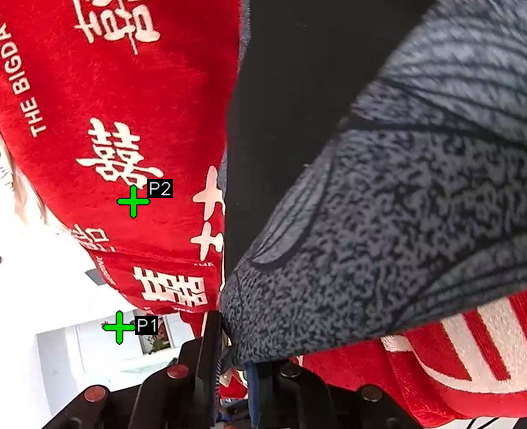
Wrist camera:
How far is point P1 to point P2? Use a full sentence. The direct distance between point P1 and point P2 works out to 3002 mm.
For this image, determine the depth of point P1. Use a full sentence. From the look of it, point P1 is 2812 mm from the camera.
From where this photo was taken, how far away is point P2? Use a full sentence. From the lens, point P2 is about 635 mm away.
